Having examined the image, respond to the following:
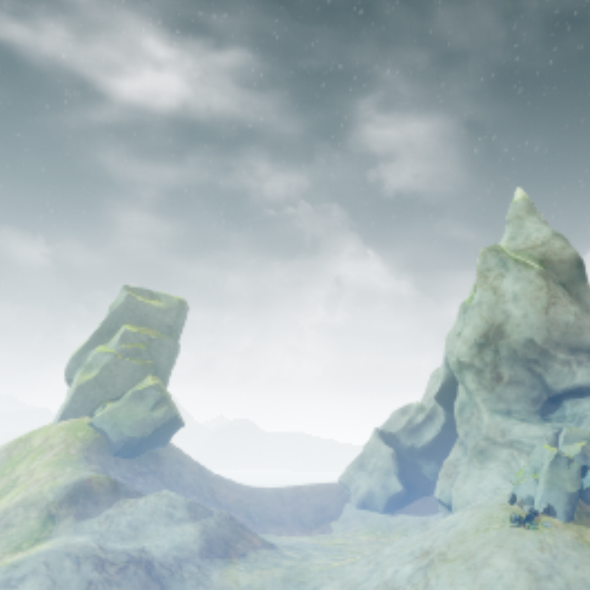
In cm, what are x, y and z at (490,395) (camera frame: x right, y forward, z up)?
(1522, 5220, -771)

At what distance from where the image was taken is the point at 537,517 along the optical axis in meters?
38.9

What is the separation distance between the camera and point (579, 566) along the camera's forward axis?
3476 cm

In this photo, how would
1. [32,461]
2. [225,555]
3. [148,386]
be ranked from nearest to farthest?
[225,555] < [32,461] < [148,386]

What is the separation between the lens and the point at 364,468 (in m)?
69.1

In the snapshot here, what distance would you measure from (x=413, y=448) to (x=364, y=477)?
5816mm

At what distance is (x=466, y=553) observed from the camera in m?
37.6

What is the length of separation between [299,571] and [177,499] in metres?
10.8

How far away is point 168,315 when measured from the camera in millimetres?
76401

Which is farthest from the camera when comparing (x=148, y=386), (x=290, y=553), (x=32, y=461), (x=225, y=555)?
(x=148, y=386)

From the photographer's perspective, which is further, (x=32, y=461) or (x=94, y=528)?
(x=32, y=461)

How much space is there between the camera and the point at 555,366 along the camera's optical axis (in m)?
51.7

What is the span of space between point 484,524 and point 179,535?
784 inches

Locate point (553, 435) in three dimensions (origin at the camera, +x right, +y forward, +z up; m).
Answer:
(18.14, 46.55, -9.82)

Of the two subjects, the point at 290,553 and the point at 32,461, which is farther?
the point at 32,461

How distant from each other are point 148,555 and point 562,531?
2458 cm

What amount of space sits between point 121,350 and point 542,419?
135ft

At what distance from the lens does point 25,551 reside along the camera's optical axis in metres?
44.1

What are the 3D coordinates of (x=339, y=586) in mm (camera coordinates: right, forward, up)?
(2912, 41404, -17252)

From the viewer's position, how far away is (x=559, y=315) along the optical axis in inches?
2086

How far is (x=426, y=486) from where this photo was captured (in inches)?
2640

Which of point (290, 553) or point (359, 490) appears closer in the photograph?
point (290, 553)

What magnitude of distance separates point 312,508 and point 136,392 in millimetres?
19701
